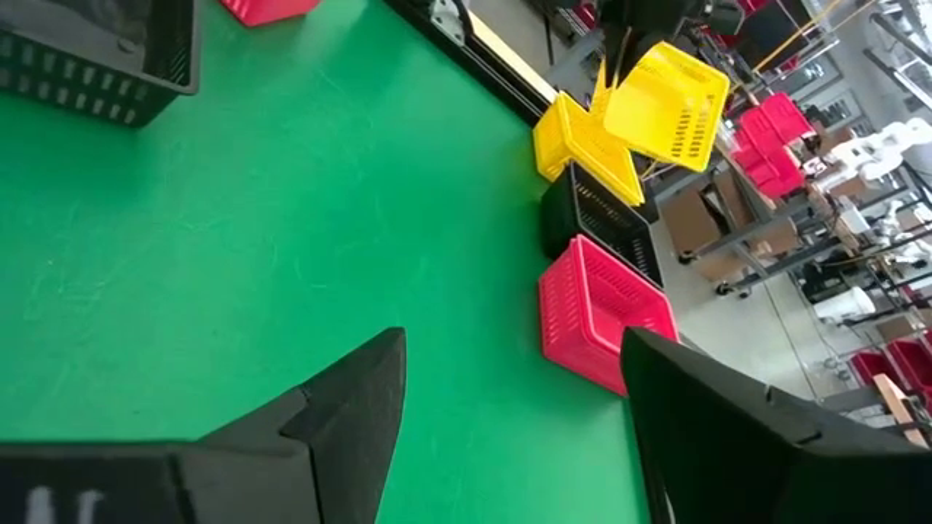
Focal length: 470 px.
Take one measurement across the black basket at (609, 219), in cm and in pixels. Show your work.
True size: about 14.2 cm
Edge pixels: (545, 195), (648, 280)
Size in pixels = sqrt((648 - 545)^2 + (280 - 195)^2) = 134 px
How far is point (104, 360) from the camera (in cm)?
19.8
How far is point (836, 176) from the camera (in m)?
2.79
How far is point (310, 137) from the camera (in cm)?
34.5
